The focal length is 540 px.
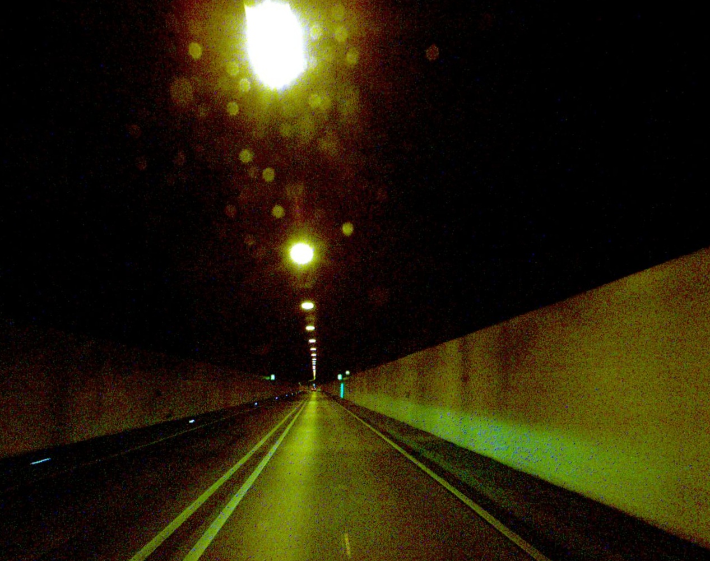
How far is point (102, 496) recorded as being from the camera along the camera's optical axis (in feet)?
23.4

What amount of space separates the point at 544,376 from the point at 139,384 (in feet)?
45.9

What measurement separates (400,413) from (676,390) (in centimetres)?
1739

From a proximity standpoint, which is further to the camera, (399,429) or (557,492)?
(399,429)

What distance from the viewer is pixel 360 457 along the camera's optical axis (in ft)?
37.4

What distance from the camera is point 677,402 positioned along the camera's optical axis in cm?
526

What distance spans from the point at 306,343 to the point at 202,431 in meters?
24.2

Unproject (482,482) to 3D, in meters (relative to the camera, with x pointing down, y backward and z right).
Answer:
(2.89, -7.66, 1.85)

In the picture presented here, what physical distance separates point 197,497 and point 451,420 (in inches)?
322

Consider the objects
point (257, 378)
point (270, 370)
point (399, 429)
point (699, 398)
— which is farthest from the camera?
point (270, 370)

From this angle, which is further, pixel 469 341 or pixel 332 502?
pixel 469 341

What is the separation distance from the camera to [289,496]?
7.17 m

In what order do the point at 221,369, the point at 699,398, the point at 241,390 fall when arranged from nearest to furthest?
the point at 699,398
the point at 221,369
the point at 241,390

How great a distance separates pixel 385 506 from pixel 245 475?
3.37 m

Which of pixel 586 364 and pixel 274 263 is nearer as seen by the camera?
pixel 586 364

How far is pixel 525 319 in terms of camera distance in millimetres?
9315

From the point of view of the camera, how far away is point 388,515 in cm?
610

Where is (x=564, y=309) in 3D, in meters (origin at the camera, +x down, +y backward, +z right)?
(0.43, -7.89, 2.92)

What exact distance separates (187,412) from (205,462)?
14.4m

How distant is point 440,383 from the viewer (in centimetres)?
1524

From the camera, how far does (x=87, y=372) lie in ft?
45.1

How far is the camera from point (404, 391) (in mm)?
21352

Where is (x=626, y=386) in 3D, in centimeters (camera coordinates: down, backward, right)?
(117, -611, 299)
